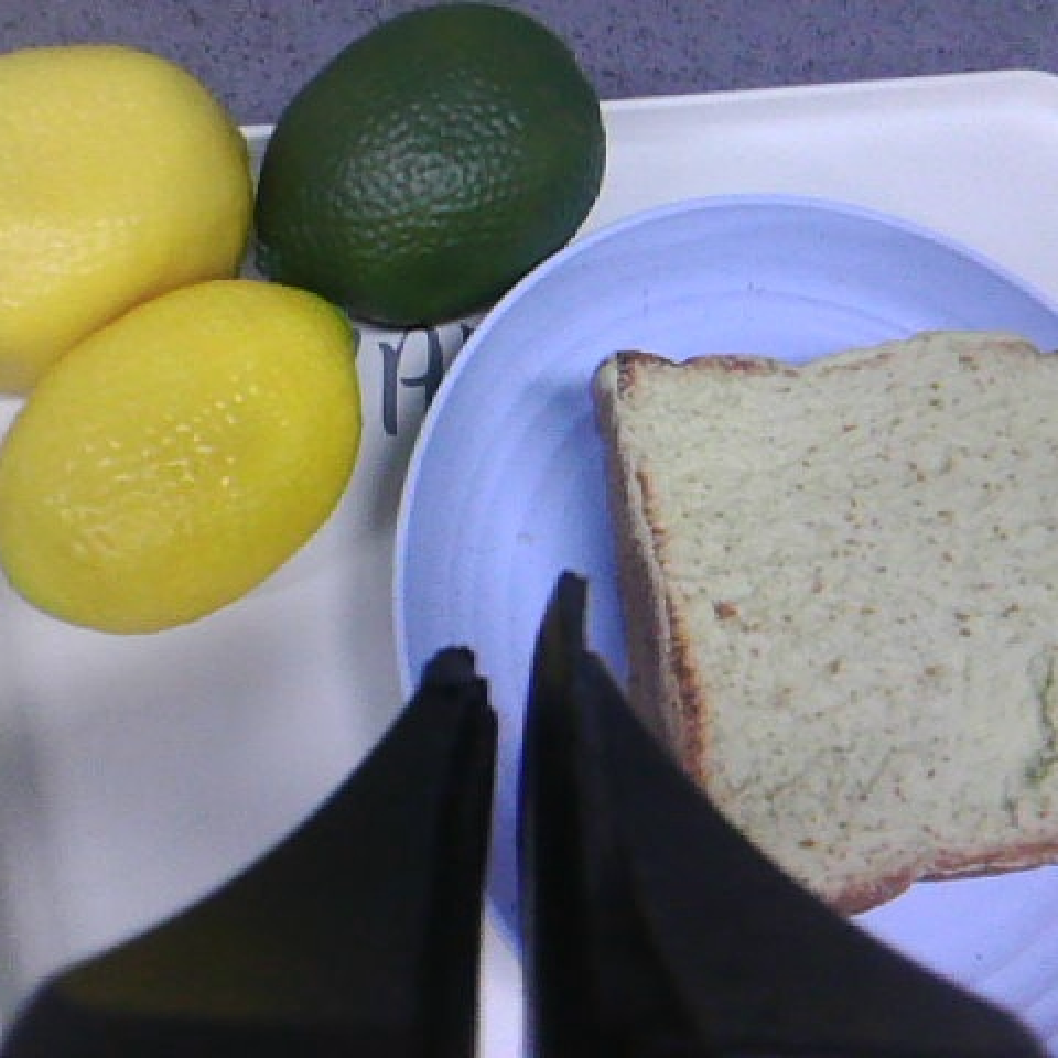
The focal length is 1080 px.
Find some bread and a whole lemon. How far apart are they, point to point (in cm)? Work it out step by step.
Bread: pixel (929, 567), depth ≈ 22.3 cm
Whole lemon: pixel (60, 186), depth ≈ 20.1 cm
Offset in the image plane ≈ 18.3 cm
Depth offset = 22.3 - 20.1 = 2.2 cm
Distance = √(offset in the image plane² + depth offset²) = √(18.3² + 2.2²) = 18.4 cm
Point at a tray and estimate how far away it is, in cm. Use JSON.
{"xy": [120, 772], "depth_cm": 21.9}
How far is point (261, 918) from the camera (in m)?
0.07
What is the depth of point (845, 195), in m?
0.34
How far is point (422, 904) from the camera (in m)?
0.07
